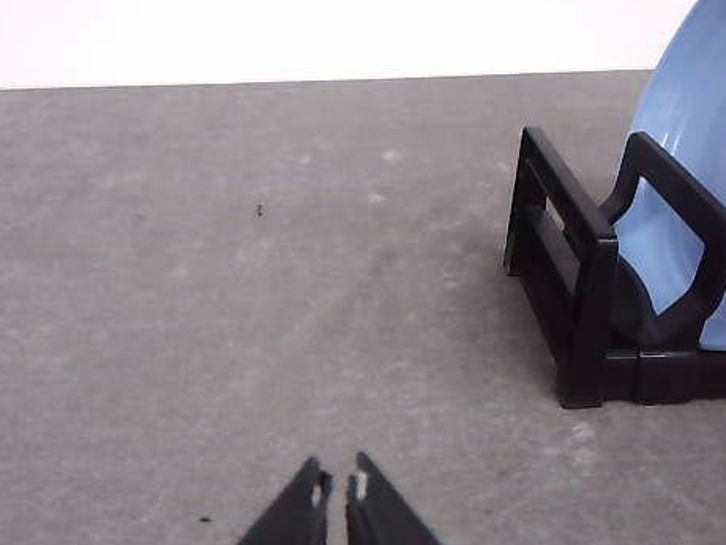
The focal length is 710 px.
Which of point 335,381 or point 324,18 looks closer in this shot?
point 335,381

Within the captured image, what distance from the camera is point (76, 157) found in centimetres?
54.8

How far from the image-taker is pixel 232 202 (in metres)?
0.477

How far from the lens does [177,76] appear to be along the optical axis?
708 millimetres

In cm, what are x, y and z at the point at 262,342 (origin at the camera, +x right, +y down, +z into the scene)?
(-4.8, 3.3, 34.2)

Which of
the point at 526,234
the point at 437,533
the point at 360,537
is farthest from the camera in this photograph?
the point at 526,234

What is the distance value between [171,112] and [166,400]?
1.289 ft

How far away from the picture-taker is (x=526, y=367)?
32.6cm

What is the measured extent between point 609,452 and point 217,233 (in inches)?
10.34

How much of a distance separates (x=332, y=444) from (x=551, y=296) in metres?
0.125

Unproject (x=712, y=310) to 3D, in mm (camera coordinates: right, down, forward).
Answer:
(138, 15, 290)

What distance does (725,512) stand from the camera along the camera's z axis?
255mm

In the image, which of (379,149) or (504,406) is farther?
(379,149)

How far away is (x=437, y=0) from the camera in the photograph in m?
0.689

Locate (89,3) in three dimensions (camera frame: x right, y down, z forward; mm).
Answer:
(-253, -248, 670)

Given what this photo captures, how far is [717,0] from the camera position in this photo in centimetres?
37.0

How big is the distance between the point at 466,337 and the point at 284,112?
13.89 inches

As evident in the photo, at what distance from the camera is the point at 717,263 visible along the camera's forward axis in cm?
28.3

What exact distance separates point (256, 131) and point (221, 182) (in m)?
0.102

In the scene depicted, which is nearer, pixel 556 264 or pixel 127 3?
pixel 556 264

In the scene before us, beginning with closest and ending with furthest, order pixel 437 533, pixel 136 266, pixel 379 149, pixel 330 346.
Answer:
pixel 437 533
pixel 330 346
pixel 136 266
pixel 379 149

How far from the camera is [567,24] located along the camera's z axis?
0.708 metres

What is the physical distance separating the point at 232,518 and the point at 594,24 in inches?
24.49
